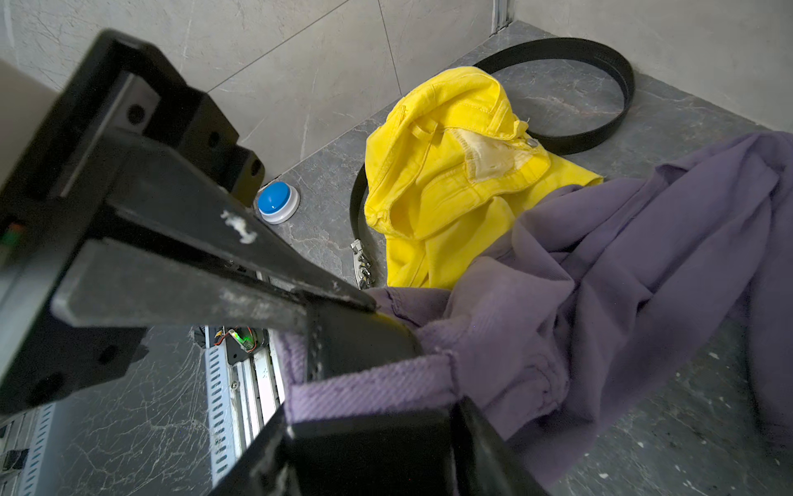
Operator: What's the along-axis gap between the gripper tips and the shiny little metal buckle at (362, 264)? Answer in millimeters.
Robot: 319
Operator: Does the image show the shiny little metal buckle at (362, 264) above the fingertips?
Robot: yes
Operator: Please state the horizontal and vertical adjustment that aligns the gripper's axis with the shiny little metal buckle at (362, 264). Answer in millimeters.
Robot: 36 to the left; 129 down
